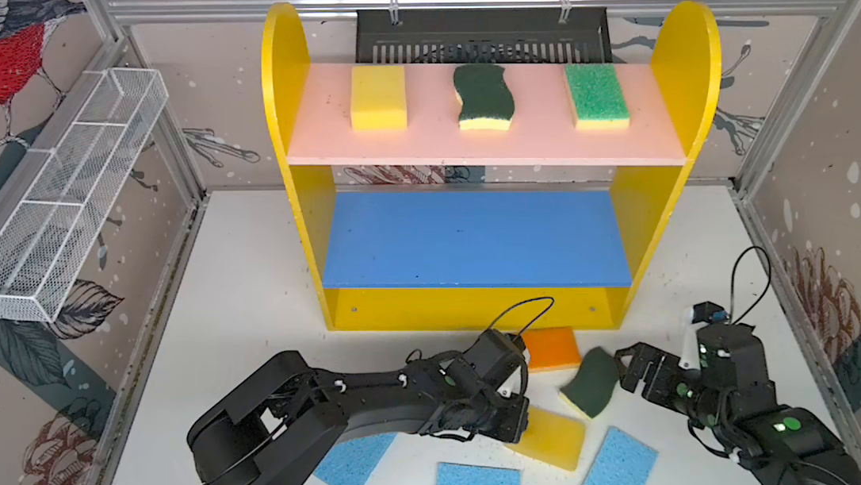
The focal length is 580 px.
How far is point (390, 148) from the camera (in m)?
0.708
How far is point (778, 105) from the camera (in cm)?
111.5
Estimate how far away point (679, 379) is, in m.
0.721
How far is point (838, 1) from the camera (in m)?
0.931
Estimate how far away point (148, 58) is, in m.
1.031
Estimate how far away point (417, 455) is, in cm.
87.0
